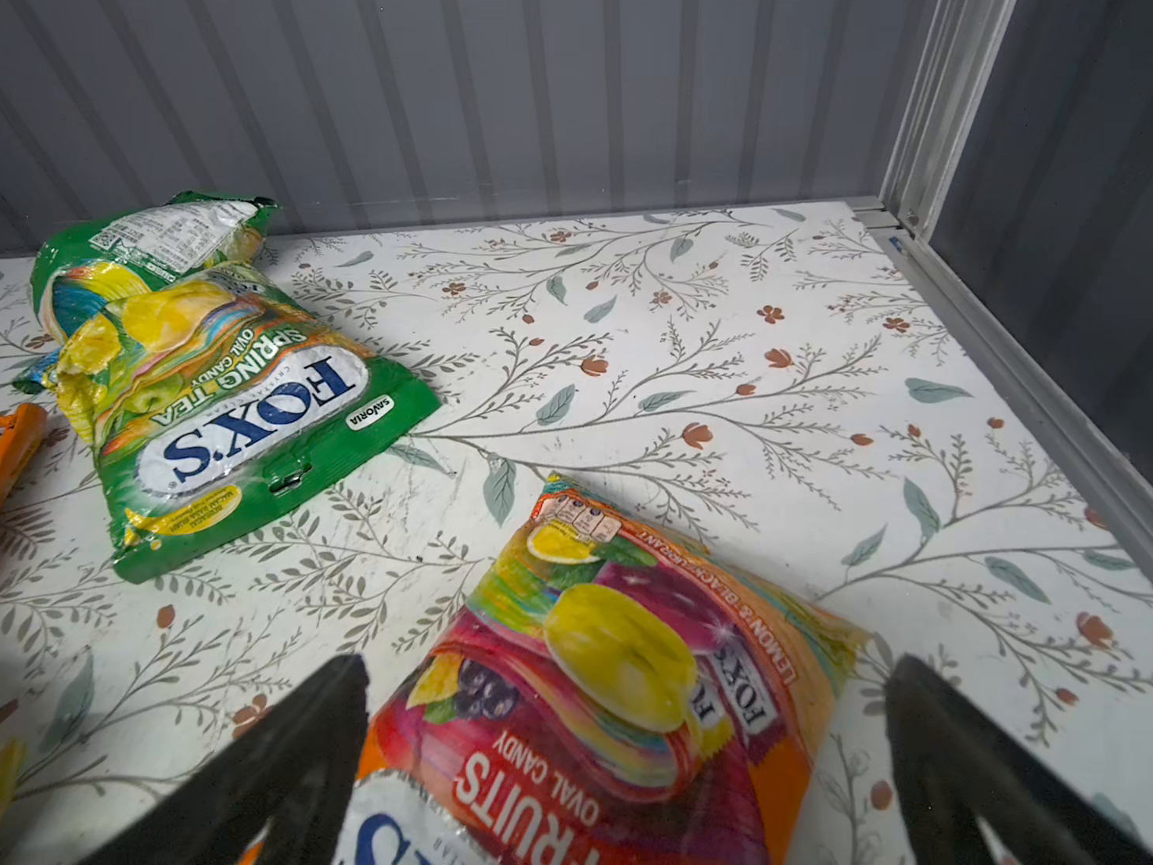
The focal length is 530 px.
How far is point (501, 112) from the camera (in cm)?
41.0
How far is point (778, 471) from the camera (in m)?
0.248
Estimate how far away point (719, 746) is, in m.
0.148
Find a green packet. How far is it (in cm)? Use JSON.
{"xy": [224, 403], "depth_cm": 23.6}
